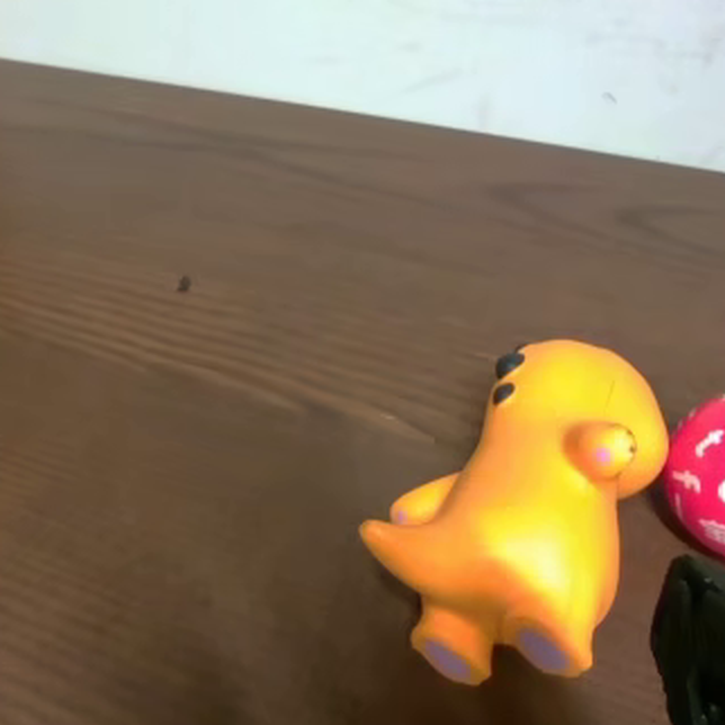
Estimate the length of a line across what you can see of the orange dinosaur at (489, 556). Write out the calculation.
Physical size ≈ 13.0 cm
Edges: (448, 676), (565, 341)
Size in the image = √((565 − 448)² + (676 − 341)²) = 355 px
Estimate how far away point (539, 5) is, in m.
0.521
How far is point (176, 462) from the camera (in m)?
0.308
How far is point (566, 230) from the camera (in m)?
0.472
